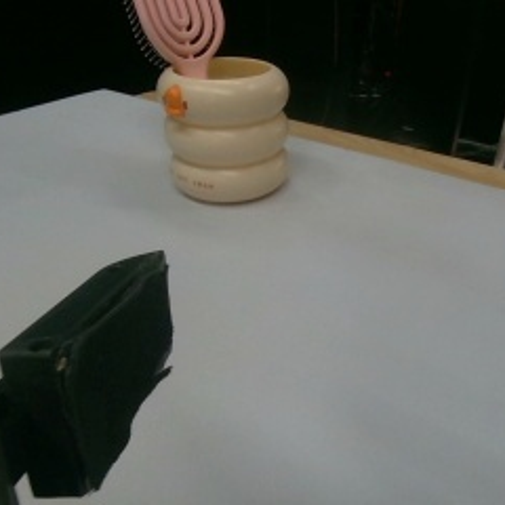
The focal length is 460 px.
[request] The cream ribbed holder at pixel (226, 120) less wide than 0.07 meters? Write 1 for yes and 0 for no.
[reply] 0
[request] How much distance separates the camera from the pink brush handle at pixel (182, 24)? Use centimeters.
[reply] The depth is 33.7 centimeters.
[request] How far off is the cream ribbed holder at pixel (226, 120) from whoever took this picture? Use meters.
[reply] Maybe 0.334 meters.
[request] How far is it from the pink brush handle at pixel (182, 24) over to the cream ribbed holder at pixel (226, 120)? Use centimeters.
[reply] Estimated: 8.1 centimeters.
